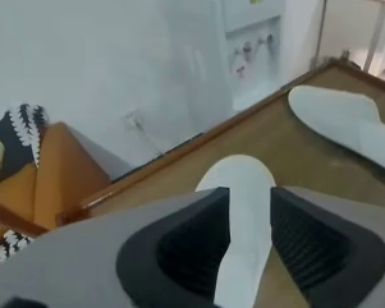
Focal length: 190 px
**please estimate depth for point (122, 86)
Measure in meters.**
0.725 meters

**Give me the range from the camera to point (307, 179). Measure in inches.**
9.7 inches

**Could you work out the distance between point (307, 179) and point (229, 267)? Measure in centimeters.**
15.2 centimeters

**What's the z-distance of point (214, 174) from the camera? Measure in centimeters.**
27.2 centimeters

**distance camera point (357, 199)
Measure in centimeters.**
20.9 centimeters

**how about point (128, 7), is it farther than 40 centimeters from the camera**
yes

